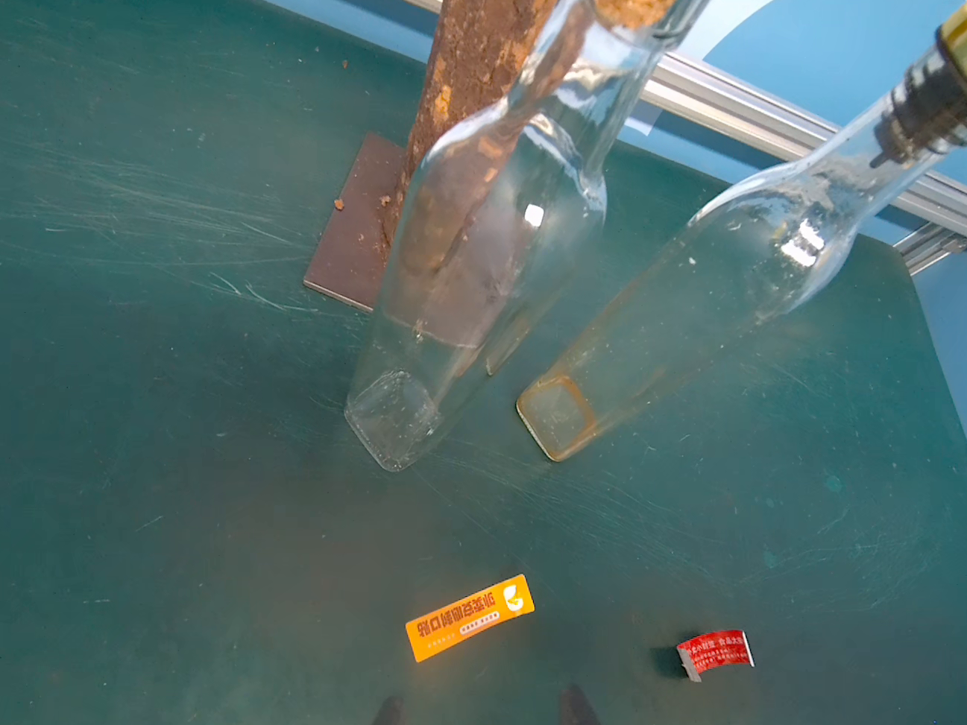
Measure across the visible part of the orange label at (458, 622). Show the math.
True size ≈ 7.5 cm
Edge pixels: (411, 643), (528, 592)
Size in pixels = √((528 − 411)² + (643 − 592)²) = 128 px
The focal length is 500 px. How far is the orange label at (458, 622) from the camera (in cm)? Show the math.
Distance from the camera = focal length × true size / size in pixels = 500 × 7.5 / 128 = 29.3 cm
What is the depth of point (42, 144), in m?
0.29
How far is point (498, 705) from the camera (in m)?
0.28
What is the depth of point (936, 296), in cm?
61.1
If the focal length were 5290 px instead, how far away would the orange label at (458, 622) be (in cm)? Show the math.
Distance from the camera = focal length × true size / size in pixels = 5290 × 7.5 / 128 = 310.0 cm
